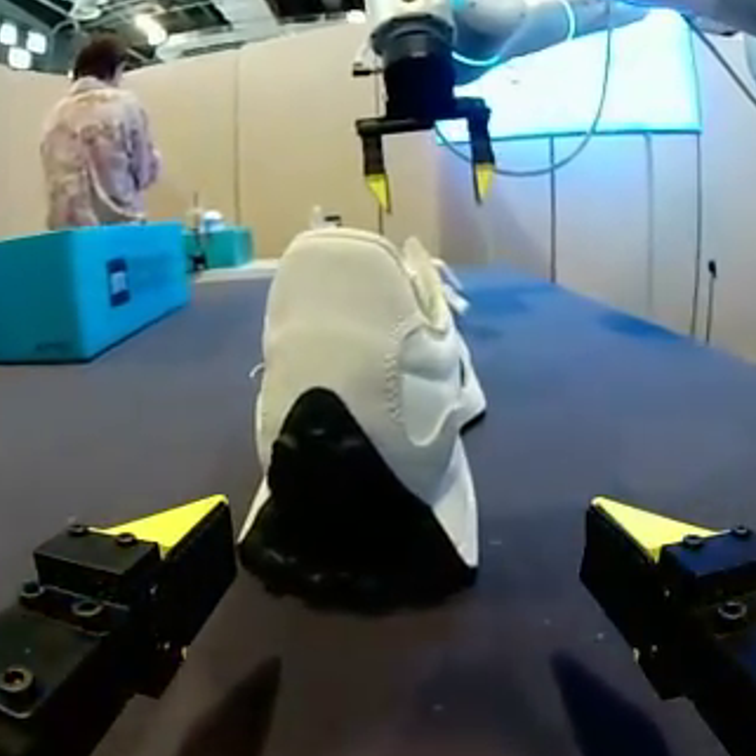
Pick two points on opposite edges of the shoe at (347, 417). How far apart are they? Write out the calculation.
Real span ≈ 6.6 cm
Edges: (258, 407), (459, 430)
Span in pixels = √((459 - 258)² + (430 - 407)²) = 202 px
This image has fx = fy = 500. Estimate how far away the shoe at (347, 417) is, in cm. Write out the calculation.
Distance from the camera = focal length × real span / span in pixels = 500 × 6.6 / 202 = 16.3 cm
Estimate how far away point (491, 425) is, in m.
0.304
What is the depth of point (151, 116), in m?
2.323
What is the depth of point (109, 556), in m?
0.062
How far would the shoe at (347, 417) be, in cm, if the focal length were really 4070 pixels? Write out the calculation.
Distance from the camera = focal length × real span / span in pixels = 4070 × 6.6 / 202 = 133.0 cm
